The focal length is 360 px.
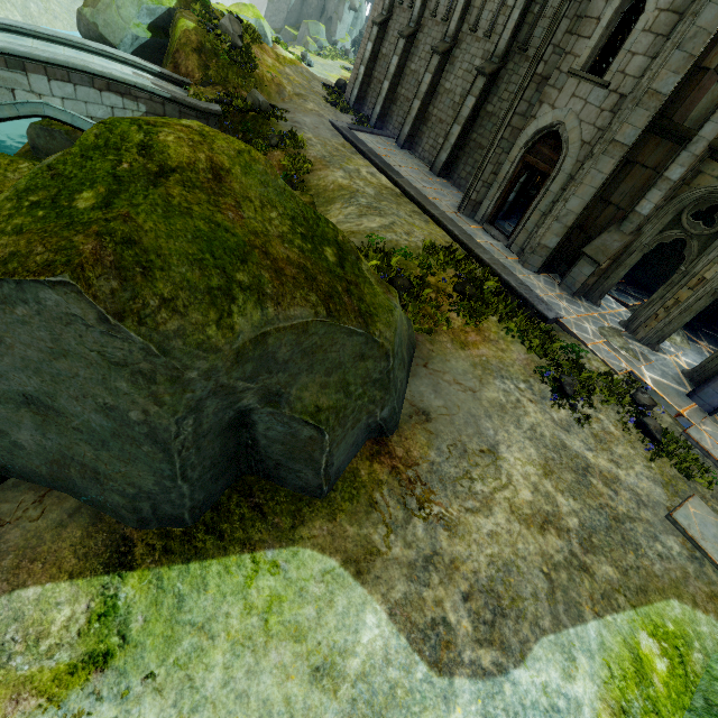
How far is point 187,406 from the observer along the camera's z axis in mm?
3539

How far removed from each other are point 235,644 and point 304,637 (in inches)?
29.4

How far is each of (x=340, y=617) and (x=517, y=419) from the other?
5.27 m

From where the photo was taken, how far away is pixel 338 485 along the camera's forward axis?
17.8 ft

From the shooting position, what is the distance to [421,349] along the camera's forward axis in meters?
8.29

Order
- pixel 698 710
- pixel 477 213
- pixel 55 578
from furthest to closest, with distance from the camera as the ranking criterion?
pixel 477 213, pixel 698 710, pixel 55 578

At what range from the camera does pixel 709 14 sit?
823 cm

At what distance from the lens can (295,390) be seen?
4441 millimetres

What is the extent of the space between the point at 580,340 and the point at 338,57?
52.5 meters

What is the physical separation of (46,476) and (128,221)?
323 cm

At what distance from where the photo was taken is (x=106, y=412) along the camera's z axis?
3537 mm

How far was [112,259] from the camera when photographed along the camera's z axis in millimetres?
3170

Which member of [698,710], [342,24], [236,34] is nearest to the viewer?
[698,710]

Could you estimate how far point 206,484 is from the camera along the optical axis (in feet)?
14.3

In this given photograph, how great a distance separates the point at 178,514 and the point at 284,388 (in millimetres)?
1941

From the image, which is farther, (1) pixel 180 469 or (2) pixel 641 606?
(2) pixel 641 606

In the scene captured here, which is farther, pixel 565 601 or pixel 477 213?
pixel 477 213

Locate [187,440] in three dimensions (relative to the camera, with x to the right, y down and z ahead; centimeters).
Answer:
(-177, 84, 371)

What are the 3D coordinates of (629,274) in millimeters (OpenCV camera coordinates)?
(11132, -3480, 14750)

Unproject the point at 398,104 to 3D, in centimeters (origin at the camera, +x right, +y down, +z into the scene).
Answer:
(225, -1436, 2028)

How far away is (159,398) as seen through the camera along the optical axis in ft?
11.2

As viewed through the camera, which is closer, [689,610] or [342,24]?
[689,610]

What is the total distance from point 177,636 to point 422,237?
11047mm
